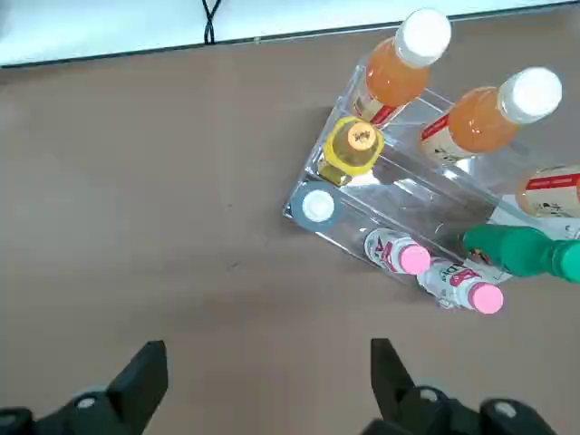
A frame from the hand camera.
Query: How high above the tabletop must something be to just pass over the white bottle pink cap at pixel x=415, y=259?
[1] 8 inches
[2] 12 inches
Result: 1
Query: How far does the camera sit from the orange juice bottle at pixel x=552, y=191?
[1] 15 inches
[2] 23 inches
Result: 1
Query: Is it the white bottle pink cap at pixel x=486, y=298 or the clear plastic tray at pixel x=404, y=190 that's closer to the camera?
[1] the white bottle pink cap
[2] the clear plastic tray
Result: 1
